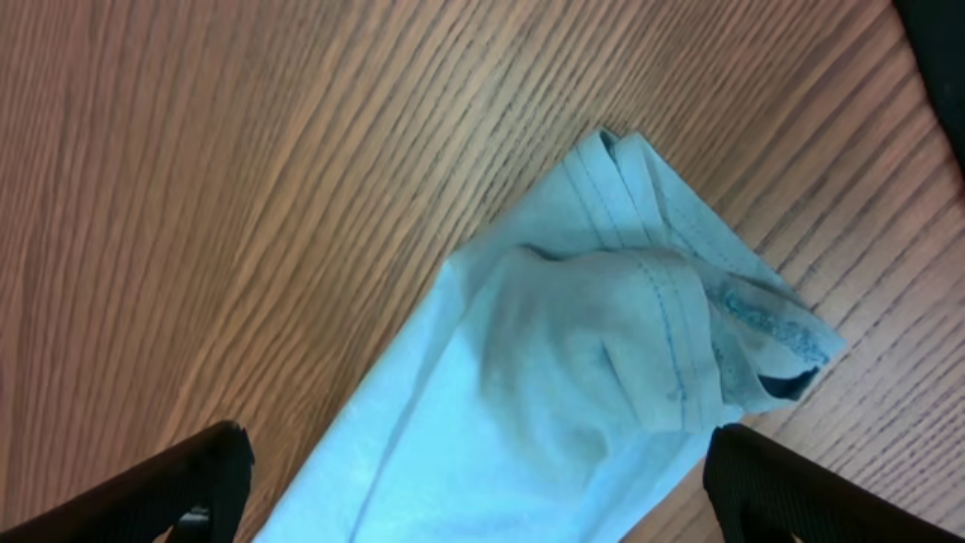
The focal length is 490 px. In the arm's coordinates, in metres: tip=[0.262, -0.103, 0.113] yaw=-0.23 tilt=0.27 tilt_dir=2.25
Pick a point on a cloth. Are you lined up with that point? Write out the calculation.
Cloth: at (608, 331)
Where the gripper would land: (529, 311)
Gap right in the picture ≈ 0.027 m
Gap up in the picture ≈ -0.003 m
Picture right, in the arm's axes = (cos(yaw), sin(yaw)) = (cos(-0.23), sin(-0.23)) = (0.974, -0.228)
Picture up, in the arm's axes = (-sin(yaw), cos(yaw)) = (0.228, 0.974)
Move = gap right · picture right + gap up · picture up = 0.027 · (0.974, -0.228) + (-0.003) · (0.228, 0.974) = (0.026, -0.009) m
New position = tip + move = (0.262, -0.103) + (0.026, -0.009) = (0.288, -0.112) m
Length of the move = √(0.026² + (-0.009)²) = 0.028 m
Lined up (within 0.02 m)? 0.028 ≥ 0.02, so no
